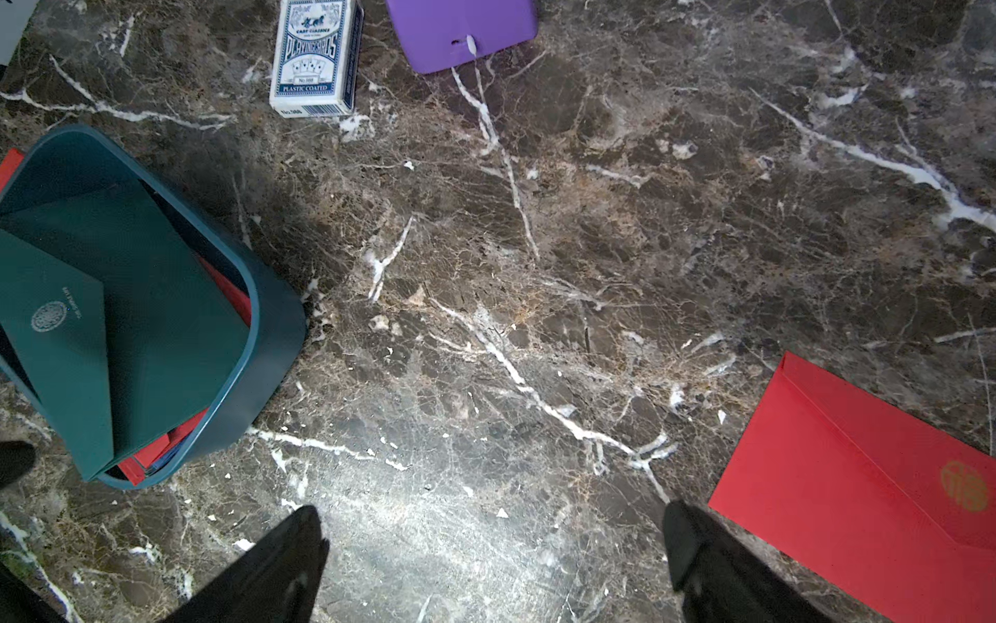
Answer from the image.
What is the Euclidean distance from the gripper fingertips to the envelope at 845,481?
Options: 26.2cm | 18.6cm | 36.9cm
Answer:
26.2cm
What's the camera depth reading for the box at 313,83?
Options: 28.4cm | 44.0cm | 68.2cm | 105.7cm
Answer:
28.4cm
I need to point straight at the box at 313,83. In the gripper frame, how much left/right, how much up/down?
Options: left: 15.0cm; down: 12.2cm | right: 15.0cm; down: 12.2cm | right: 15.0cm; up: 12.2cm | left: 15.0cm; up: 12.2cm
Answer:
left: 15.0cm; up: 12.2cm
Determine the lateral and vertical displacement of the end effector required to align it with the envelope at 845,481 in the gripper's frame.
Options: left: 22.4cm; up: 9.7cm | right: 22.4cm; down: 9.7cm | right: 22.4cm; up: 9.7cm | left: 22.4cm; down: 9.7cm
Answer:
right: 22.4cm; down: 9.7cm
